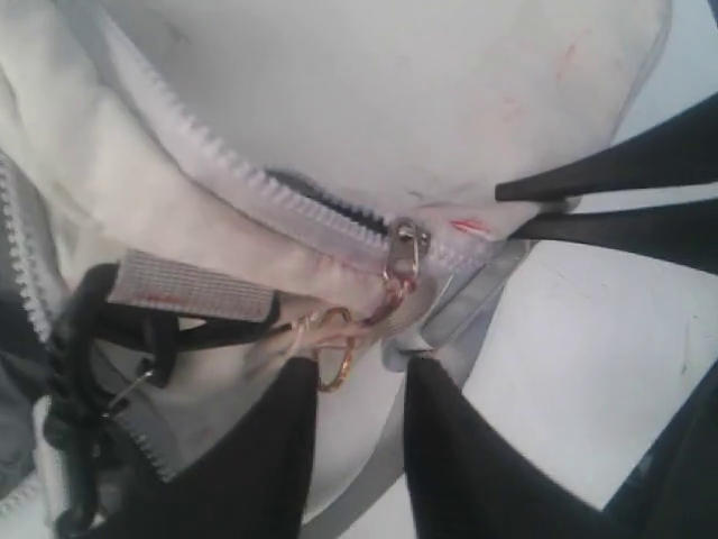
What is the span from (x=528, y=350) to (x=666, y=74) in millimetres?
373

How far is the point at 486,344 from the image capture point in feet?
1.279

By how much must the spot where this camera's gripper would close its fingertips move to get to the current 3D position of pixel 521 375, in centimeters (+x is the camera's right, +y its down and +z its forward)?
(11.7, 6.3, 28.2)

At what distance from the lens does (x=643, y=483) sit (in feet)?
1.503

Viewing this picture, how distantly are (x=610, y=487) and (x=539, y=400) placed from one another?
9.9cm

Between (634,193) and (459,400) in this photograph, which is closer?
(459,400)

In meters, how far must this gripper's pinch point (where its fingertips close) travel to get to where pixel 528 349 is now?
0.320

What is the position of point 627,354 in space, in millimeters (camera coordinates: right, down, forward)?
(228, 93, 471)

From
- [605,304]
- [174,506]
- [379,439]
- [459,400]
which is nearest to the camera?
[174,506]

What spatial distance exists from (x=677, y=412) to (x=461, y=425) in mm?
496

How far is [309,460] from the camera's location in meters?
0.105

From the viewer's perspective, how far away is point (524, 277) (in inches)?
16.65

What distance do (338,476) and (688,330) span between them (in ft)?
1.269

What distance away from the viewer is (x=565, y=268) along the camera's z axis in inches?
17.67

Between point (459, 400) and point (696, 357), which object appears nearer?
point (459, 400)

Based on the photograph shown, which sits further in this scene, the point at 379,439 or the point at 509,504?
the point at 379,439

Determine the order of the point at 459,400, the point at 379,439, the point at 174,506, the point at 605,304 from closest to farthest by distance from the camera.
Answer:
the point at 174,506, the point at 459,400, the point at 379,439, the point at 605,304

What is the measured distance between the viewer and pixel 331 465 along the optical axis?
0.314 m

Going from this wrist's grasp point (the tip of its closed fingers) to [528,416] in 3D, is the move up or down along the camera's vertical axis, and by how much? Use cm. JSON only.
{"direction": "down", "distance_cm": 9.2}

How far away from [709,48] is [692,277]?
297 mm

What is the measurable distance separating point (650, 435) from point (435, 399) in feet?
1.496

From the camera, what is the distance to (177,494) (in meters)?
0.068

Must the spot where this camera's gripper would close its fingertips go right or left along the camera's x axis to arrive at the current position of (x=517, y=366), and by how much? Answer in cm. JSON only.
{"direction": "right", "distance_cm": 11.4}

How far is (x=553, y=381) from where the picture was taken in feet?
1.372

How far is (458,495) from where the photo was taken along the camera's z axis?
0.074 meters

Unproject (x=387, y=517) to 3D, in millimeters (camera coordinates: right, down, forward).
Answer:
(18, 163, 334)

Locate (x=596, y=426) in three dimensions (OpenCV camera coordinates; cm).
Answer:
(18.6, 14.2, 43.4)
